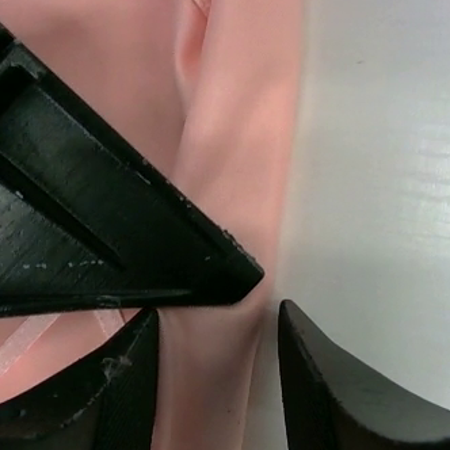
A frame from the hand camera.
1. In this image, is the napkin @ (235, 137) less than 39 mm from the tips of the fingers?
No
